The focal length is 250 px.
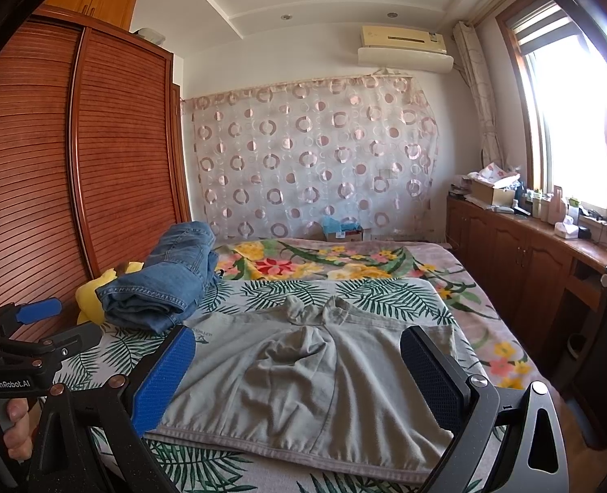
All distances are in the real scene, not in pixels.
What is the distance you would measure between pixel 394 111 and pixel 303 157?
2.893 ft

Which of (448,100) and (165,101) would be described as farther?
(448,100)

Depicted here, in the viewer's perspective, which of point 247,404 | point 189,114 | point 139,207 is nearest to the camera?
point 247,404

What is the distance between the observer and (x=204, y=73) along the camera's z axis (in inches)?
79.72

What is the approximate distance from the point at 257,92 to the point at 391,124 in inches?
47.50

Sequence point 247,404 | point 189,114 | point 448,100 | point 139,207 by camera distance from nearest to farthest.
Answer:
1. point 247,404
2. point 139,207
3. point 448,100
4. point 189,114

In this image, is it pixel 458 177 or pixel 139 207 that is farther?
pixel 458 177

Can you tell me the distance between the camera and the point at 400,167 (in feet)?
6.36

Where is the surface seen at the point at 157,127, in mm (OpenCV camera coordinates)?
(-826, -698, 1176)

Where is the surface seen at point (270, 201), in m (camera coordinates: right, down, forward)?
(-0.291, -0.395, 2.210)

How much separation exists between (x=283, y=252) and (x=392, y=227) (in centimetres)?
114.6

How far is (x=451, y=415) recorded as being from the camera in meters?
0.06

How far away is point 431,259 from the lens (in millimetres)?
1150

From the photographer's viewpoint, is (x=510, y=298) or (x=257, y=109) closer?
(x=510, y=298)

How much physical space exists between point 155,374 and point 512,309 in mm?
1609

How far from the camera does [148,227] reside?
1145 millimetres

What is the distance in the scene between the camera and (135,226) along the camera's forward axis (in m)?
1.06

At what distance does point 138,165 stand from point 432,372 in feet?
4.61

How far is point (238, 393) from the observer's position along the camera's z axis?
0.17 metres

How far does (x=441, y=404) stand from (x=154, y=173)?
1486 millimetres

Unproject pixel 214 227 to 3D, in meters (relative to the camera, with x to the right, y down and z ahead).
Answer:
(-0.862, -0.189, 2.369)

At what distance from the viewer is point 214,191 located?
2274 mm

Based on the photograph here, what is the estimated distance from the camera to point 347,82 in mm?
1840
